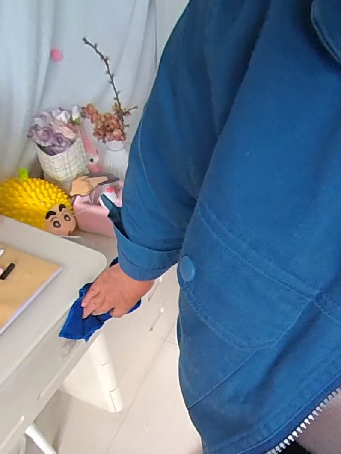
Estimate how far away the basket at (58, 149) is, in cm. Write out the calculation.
Opposite edges: (51, 109), (68, 192)
True size ≈ 23.3 cm
Apparent size = √((68 − 51)² + (192 − 109)²) = 85 px
Focal length ≈ 330 px
Distance from the camera = focal length × true size / apparent size = 330 × 23.3 / 85 = 90.5 cm
